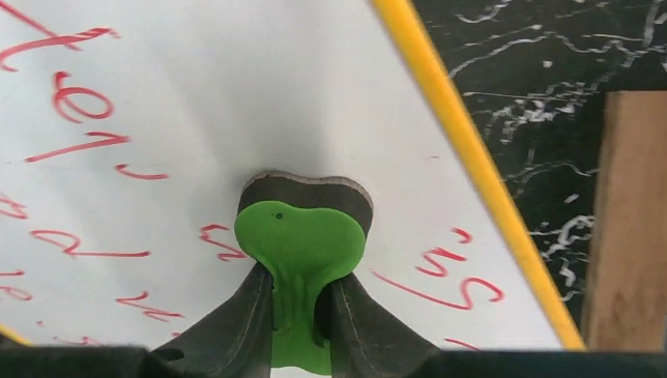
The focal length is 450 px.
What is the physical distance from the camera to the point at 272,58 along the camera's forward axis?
0.357 feet

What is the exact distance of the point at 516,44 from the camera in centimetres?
32.7

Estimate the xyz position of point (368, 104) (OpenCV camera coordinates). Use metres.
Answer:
(0.008, -0.021, 0.114)

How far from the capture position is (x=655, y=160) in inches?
13.45

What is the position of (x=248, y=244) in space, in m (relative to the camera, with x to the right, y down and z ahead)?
(-0.024, 0.016, 0.123)

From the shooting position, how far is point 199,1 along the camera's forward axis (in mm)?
102

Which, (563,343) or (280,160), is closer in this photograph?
(280,160)

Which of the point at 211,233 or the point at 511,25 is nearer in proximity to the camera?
the point at 211,233

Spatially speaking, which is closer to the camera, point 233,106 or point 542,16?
point 233,106

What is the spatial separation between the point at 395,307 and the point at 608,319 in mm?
278

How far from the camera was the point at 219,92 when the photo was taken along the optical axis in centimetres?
11.7

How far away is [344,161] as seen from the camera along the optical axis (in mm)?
126

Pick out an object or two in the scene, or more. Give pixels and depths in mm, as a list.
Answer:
- green eraser (301,239): 120 mm

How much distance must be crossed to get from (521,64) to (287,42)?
0.271 m

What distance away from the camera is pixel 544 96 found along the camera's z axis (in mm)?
336

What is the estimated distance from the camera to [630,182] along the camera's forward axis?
0.342 meters

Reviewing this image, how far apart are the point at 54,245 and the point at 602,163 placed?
1.184 ft

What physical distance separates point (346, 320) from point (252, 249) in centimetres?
3.9
